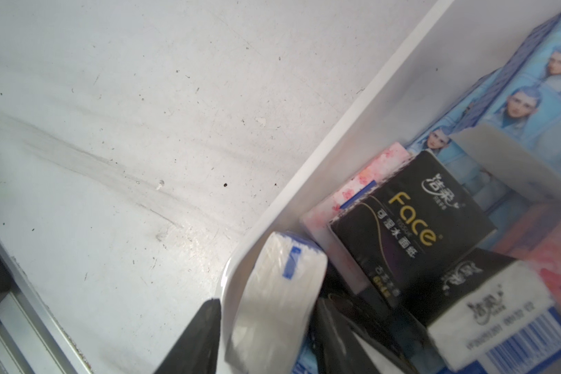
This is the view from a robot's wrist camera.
(1) Working up from the photo's lower edge, would the pale pink packet at (394,156) be met sooner than the black packet at (415,224)?
Solution: no
(2) If the black packet at (415,224) were slid sideways to the farther side edge of the photo, which edge would it reach, left or right?
Solution: left
(3) If the image were displayed upside down on a monitor, which of the pale pink packet at (394,156) or the black packet at (415,224) would a viewer see further up the screen?
Solution: the black packet
